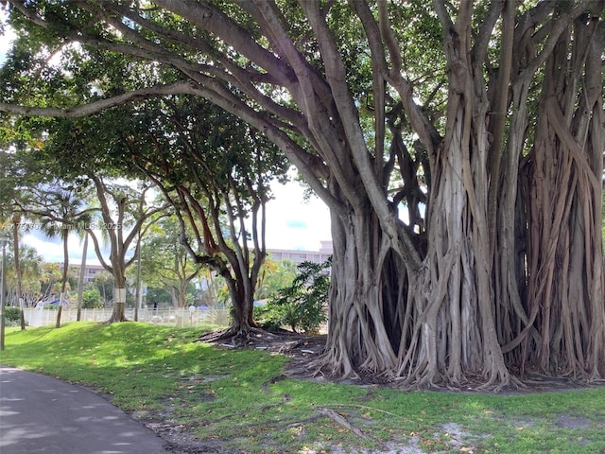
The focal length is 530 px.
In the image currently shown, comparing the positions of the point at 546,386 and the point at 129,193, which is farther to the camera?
the point at 129,193

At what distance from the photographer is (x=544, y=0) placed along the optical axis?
8914mm

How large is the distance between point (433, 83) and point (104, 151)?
862 centimetres

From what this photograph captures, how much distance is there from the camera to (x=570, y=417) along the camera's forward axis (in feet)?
19.4

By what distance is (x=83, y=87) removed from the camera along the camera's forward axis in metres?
12.2

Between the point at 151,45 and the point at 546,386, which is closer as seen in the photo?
the point at 546,386

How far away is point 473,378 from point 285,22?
6789 millimetres

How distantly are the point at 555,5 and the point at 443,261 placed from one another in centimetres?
455

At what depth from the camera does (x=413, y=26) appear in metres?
11.4

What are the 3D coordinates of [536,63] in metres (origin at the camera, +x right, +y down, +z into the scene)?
(3.82, -2.66, 8.70)

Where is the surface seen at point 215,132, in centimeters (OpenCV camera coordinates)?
(-212, -228, 1295)

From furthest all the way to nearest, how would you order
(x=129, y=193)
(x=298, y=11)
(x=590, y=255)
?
1. (x=129, y=193)
2. (x=298, y=11)
3. (x=590, y=255)

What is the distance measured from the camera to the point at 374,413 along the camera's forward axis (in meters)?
6.10

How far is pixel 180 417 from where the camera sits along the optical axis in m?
6.57

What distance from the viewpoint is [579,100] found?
9422 millimetres

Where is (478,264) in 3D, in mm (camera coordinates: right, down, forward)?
(2695, 571, 8156)

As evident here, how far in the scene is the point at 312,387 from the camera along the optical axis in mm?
7844

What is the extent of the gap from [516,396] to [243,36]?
661cm

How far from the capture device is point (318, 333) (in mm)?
16469

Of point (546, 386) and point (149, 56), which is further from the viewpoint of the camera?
point (149, 56)

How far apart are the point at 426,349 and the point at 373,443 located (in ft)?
10.8

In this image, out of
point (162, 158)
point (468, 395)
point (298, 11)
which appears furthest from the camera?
point (162, 158)

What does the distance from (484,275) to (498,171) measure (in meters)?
1.83
